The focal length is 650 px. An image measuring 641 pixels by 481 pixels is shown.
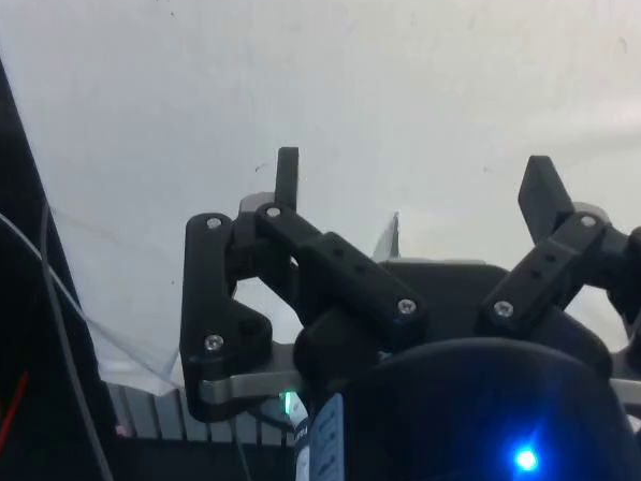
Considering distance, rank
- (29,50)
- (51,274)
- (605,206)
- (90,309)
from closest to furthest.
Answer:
(29,50), (605,206), (51,274), (90,309)

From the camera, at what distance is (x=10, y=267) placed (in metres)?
0.89

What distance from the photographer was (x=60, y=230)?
749 mm

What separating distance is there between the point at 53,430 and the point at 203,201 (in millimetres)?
629

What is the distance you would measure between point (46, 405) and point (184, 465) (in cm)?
25.3

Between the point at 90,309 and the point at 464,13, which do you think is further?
the point at 90,309

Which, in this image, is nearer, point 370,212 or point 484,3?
point 484,3

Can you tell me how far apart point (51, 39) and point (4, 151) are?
17.4 centimetres

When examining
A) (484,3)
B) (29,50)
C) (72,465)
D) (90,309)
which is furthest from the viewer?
(72,465)

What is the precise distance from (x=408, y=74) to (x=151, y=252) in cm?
36.7

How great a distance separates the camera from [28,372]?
3.531 feet

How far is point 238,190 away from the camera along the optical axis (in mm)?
692

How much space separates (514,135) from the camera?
624mm

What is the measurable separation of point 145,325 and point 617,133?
605mm

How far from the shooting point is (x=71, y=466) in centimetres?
109.9

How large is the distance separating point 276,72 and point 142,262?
309mm

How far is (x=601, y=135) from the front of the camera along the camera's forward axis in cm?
61.8

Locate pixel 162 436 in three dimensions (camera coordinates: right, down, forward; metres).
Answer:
(-0.256, 0.319, 1.063)

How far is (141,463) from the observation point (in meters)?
1.10

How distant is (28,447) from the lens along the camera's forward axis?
43.18 inches

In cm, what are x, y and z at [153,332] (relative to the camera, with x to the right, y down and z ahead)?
(-22.3, 12.2, 87.2)

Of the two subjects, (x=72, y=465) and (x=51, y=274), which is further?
(x=72, y=465)

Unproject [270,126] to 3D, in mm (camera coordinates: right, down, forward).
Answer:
(-49, -110, 633)
